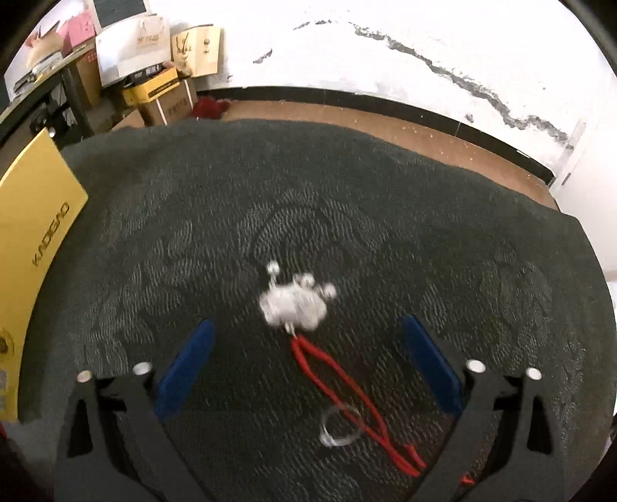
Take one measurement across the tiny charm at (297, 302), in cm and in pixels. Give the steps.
True size ~ 3.3 cm
Edge pixels: (266, 292), (326, 312)
Apparent size = sqrt((326 - 266)**2 + (312 - 292)**2) = 63 px
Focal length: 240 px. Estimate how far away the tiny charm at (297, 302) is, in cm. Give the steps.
Depth = focal length * true size / apparent size = 240 * 3.3 / 63 = 12.6 cm
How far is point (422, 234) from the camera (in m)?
0.143
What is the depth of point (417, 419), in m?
0.086
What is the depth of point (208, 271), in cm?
13.0
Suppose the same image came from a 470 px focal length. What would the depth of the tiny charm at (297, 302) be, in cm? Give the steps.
Depth = focal length * true size / apparent size = 470 * 3.3 / 63 = 24.6 cm
